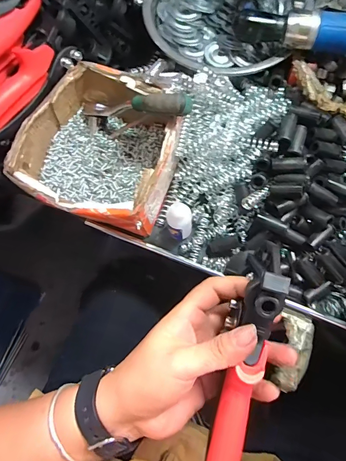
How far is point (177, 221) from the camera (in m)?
0.350
